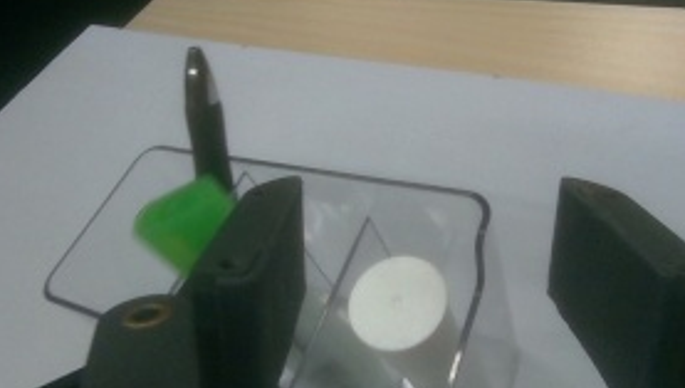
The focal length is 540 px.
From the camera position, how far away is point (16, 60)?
1161 millimetres

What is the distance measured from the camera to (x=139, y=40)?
46.1 centimetres

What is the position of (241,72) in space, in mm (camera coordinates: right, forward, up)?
(-72, 388, 87)

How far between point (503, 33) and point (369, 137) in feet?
0.430

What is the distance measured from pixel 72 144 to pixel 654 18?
40.4 cm

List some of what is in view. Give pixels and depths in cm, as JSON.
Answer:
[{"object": "upright white-capped tube", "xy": [396, 302], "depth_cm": 14.3}]

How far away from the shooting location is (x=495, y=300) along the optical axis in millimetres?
152

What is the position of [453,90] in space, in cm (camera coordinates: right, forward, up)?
(6.5, 30.8, 6.1)

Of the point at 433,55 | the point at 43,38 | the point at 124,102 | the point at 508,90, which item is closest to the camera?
the point at 508,90

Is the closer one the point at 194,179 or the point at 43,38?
the point at 194,179

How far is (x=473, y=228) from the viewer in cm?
14.5

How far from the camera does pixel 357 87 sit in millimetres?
338

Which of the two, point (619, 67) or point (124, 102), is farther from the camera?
point (124, 102)

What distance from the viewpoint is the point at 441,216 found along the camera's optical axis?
5.92 inches

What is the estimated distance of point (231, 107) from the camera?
367 mm

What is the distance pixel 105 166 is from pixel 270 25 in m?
0.179

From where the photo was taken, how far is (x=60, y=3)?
119.5 centimetres

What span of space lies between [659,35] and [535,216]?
16.3 cm
